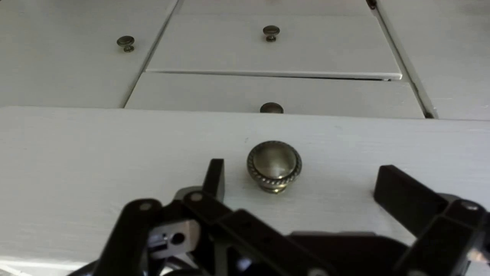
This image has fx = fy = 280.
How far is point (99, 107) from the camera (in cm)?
40.1
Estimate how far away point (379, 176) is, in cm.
15.6
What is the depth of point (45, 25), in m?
0.563
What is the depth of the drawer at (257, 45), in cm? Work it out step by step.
Actual size ≈ 40.0 cm
Endpoints: (159, 44), (389, 47)
Apparent size = sqrt((389 - 159)^2 + (47 - 44)^2) = 230 px
Distance from the camera = focal length * actual size / apparent size = 280 * 40.0 / 230 = 48.7 cm
